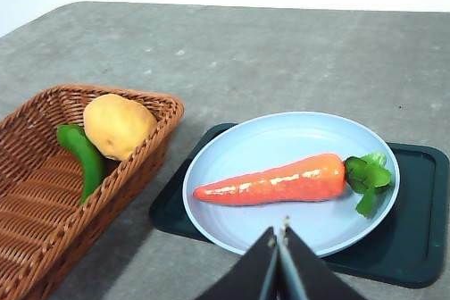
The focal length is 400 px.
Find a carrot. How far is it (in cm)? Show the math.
Pixel: (280, 188)
Edge pixels: (202, 201), (345, 172)
Apparent span = sqrt((345 - 202)^2 + (201 - 172)^2) = 146 px
True span ≈ 13.0 cm
Distance = focal length * true span / apparent span = 400 * 13.0 / 146 = 35.6 cm
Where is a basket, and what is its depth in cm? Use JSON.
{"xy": [39, 215], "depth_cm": 39.6}
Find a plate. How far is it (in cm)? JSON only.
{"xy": [254, 137], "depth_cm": 43.0}
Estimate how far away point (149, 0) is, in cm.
84.7
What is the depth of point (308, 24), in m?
0.68
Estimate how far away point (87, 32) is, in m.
0.77
